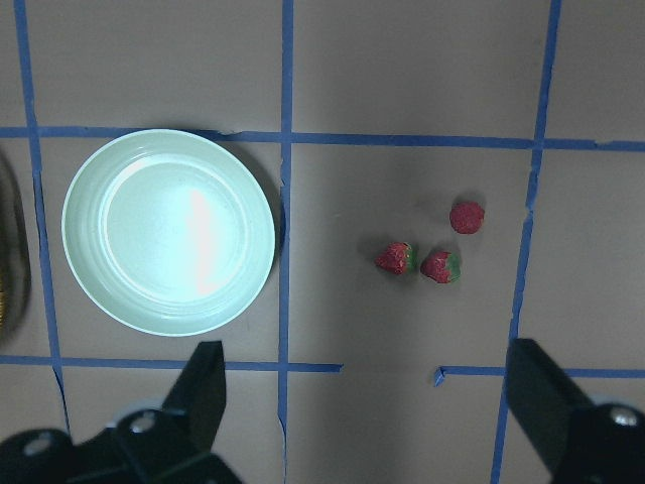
1. How much distance separates the camera from the point at (586, 168)?
I'd say 17.6 inches.
2. Camera distance of the point at (438, 308)?
About 18.9 inches from the camera.
3. Can you tell how far the point at (512, 368) is from the camera?
It's about 5.6 inches away.
